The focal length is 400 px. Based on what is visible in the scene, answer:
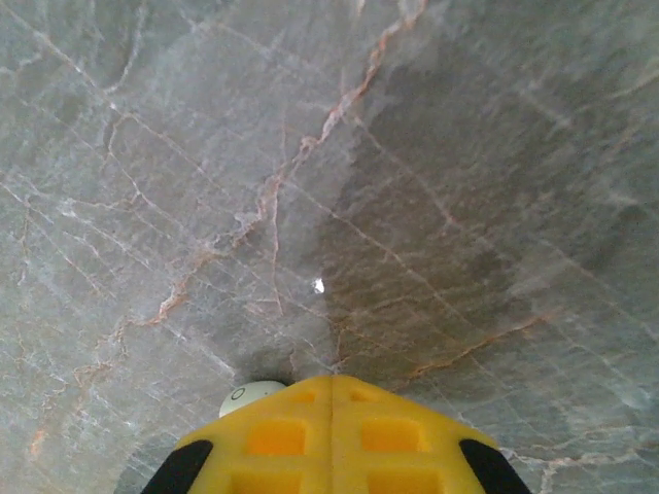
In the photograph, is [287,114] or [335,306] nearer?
[287,114]

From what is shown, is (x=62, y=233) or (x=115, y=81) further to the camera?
(x=62, y=233)

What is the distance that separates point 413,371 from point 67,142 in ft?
0.281

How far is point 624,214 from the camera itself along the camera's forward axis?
2.14 inches

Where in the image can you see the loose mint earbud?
[250, 395]

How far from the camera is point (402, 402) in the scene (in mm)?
76

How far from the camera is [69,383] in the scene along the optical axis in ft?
0.504

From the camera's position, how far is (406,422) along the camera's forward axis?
0.230 ft

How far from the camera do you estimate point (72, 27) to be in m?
0.065

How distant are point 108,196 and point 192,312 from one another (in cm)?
3.3

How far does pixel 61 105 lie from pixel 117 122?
13mm

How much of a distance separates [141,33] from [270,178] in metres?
0.030

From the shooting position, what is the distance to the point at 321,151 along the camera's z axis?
0.209 ft

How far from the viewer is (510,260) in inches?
2.51

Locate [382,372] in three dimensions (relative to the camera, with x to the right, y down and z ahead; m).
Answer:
(0.011, 0.029, 0.090)

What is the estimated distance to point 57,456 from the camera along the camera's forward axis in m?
0.219

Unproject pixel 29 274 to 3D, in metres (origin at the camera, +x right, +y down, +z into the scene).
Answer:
(-0.088, 0.009, 0.116)

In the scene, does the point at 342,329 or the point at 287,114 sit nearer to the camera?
the point at 287,114
